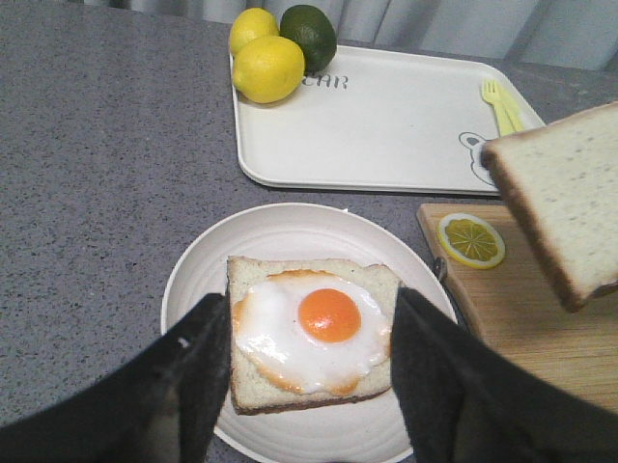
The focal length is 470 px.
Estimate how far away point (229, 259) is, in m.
0.340
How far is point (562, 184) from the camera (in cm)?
23.4
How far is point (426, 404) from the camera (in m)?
0.094
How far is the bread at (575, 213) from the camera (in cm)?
23.1
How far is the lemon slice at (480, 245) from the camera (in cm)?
37.5
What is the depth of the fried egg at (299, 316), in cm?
30.2
